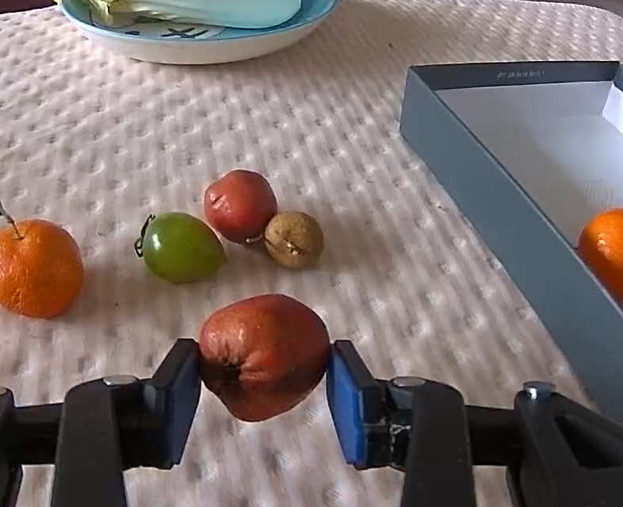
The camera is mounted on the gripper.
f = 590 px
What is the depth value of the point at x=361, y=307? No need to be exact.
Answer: 23 centimeters
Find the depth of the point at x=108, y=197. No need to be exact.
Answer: 27 centimeters
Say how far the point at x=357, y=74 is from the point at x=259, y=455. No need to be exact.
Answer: 27 centimeters
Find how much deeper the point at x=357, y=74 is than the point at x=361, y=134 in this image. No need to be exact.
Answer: 5 centimeters
